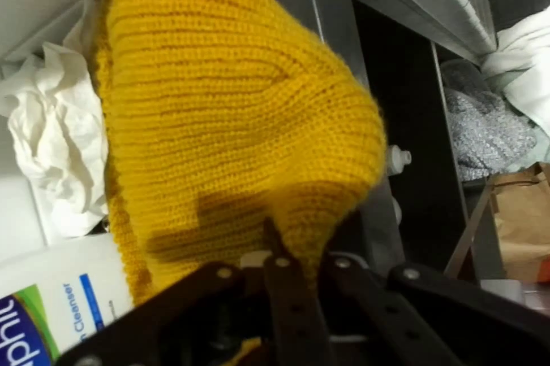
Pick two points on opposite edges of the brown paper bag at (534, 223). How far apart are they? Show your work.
Physical span ≈ 20.3 cm
Opposite edges: (534, 165), (534, 282)
Span in pixels = 282 − 165 = 117 px
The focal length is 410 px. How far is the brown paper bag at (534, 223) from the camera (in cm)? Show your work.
Distance from the camera = focal length × physical span / span in pixels = 410 × 20.3 / 117 = 71.1 cm
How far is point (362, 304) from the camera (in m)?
0.10
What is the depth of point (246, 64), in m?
0.15
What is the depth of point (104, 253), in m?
0.26
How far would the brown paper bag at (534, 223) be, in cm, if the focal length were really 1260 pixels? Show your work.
Distance from the camera = focal length × physical span / span in pixels = 1260 × 20.3 / 117 = 218.6 cm
